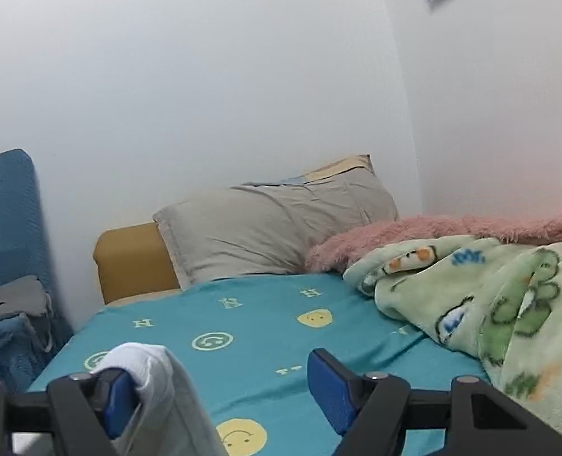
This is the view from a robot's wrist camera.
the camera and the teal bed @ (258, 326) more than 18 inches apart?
yep
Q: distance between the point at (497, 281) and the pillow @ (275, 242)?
roughly 25.8 inches
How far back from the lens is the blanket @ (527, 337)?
roughly 16.3 inches
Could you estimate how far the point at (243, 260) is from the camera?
roughly 42.1 inches
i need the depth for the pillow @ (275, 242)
roughly 43.6 inches
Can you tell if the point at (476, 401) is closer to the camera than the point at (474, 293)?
yep
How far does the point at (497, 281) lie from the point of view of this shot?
roughly 21.4 inches
